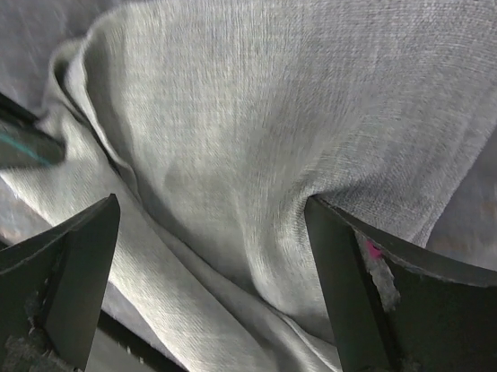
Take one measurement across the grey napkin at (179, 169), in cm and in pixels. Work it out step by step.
Real size: about 20.2 cm
Opposite edges: (9, 171), (470, 166)
Size in the image = sqrt((470 - 9)^2 + (171 - 166)^2) = 461 px
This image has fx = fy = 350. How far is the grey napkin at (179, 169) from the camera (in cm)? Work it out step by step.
Distance = focal length * real size / size in the image = 350 * 20.2 / 461 = 15.3 cm
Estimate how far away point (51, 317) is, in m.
0.088
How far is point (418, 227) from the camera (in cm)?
13.2
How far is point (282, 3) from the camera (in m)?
0.128
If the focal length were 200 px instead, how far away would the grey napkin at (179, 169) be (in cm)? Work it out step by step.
Distance = focal length * real size / size in the image = 200 * 20.2 / 461 = 8.8 cm
